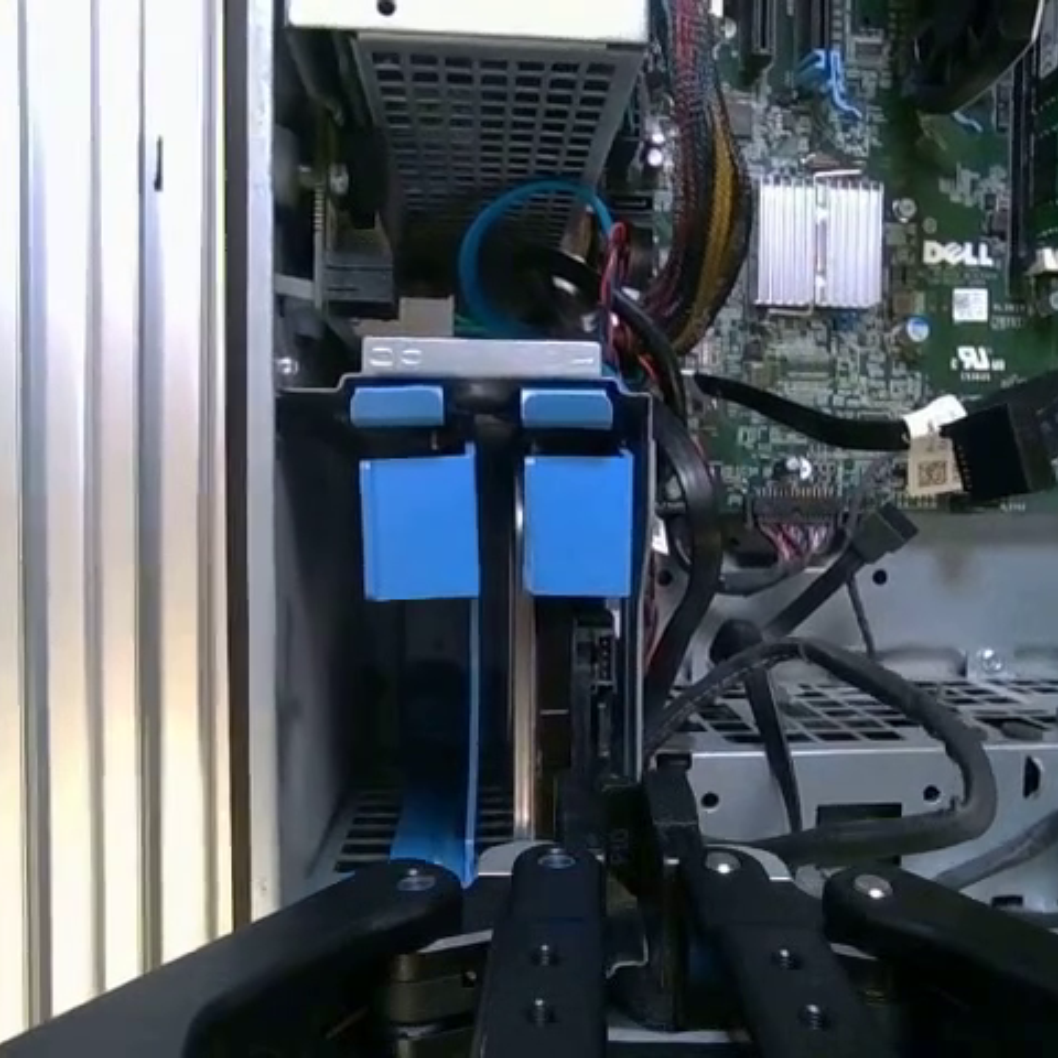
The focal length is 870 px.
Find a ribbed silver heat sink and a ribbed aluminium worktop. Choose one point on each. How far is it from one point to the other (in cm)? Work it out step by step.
Ribbed silver heat sink: at (818, 241), depth ≈ 29.5 cm
Ribbed aluminium worktop: at (45, 532), depth ≈ 30.3 cm
Difference in the image plane ≈ 28.6 cm
Depth difference = 30.3 − 29.5 = 0.8 cm
Total distance = √(difference in the image plane² + depth difference²) = √(28.6² + 0.8²) = 28.6 cm
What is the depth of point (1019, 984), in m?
0.092
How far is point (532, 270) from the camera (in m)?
0.235
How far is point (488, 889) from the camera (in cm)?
11.8
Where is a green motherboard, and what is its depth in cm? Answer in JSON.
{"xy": [880, 331], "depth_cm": 30.5}
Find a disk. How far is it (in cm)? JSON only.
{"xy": [576, 527], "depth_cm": 16.3}
